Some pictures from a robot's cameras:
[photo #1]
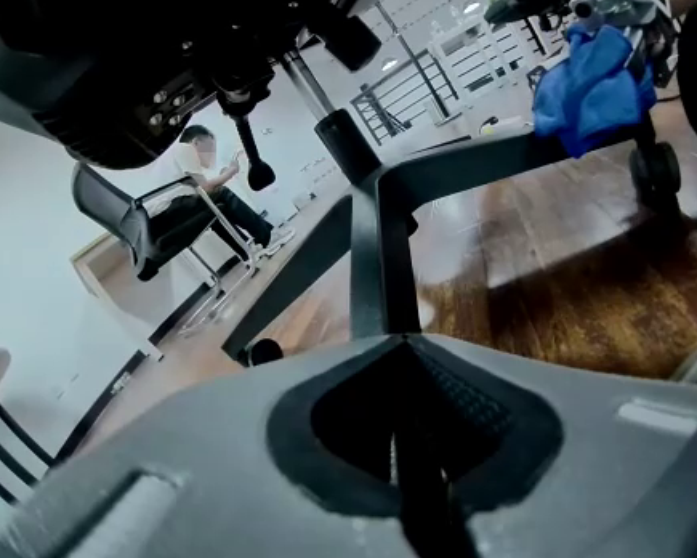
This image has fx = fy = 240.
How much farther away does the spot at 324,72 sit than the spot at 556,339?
2.991 m
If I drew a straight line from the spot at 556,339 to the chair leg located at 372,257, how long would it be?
0.167 m
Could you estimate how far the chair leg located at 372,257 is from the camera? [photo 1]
0.164 m
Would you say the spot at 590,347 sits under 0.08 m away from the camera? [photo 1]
no
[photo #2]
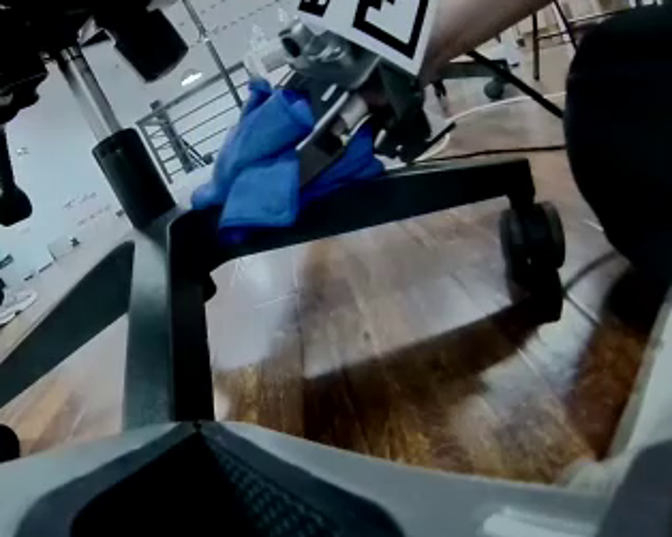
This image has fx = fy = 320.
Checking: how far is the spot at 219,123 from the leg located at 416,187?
3.830 m
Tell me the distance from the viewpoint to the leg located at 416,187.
0.280 m
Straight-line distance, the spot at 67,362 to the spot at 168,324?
0.473 m
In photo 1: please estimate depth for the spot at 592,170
0.222 m
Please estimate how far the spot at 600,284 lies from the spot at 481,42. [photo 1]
3.099 m
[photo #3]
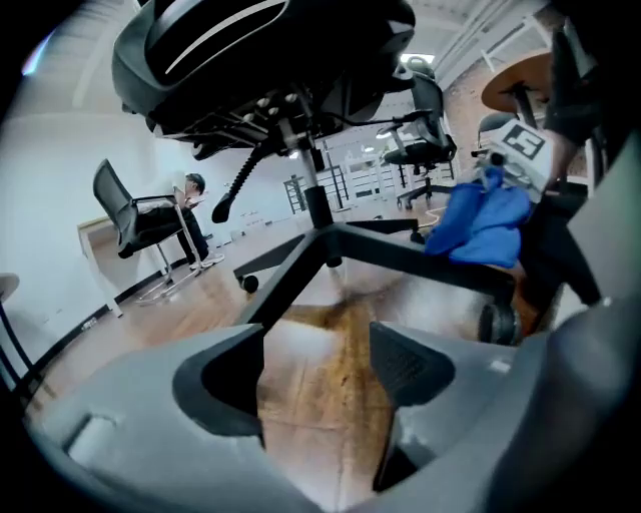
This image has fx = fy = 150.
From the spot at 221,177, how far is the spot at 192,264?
2.501 m
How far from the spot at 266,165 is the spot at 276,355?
4.182 m
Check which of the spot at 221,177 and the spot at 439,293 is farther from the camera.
the spot at 221,177
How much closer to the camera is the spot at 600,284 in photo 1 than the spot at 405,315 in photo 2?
0.172 m
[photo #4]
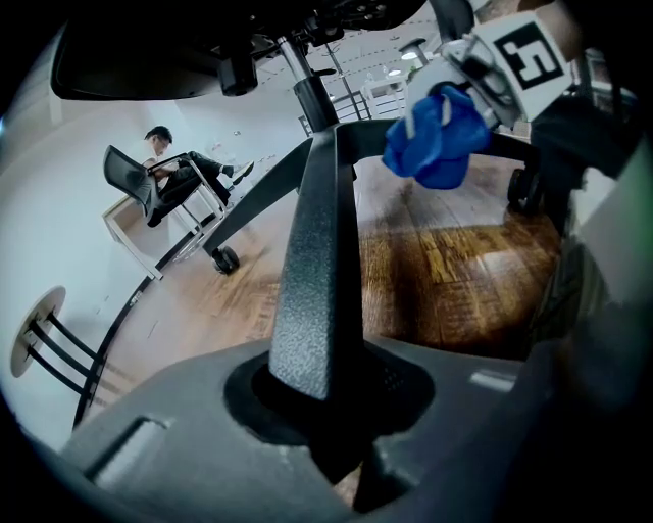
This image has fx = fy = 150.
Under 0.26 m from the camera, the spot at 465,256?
yes
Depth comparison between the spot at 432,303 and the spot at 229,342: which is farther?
the spot at 229,342
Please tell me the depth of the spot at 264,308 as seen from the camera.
0.219 m
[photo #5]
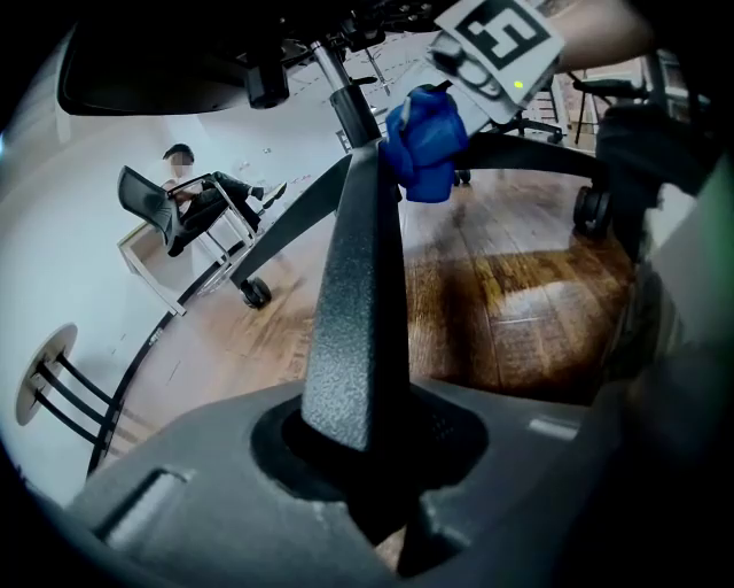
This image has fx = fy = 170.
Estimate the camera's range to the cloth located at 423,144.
0.123 m
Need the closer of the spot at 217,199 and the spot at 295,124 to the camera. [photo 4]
the spot at 217,199
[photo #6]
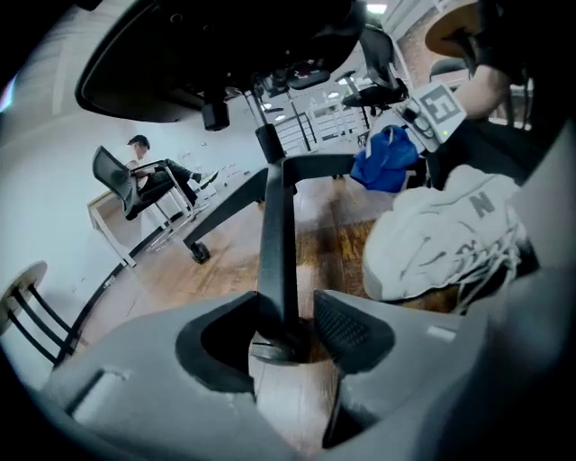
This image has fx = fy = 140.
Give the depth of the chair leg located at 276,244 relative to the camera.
0.144 m
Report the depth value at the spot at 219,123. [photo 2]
3.463 m
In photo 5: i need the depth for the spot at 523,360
0.105 m
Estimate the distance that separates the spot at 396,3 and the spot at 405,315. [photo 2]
0.246 m
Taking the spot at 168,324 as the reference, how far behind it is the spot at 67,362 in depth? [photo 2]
0.270 m
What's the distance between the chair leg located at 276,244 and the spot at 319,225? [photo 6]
0.205 m
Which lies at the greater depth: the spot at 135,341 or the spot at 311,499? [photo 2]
the spot at 135,341
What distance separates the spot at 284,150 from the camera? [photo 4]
3.142 m
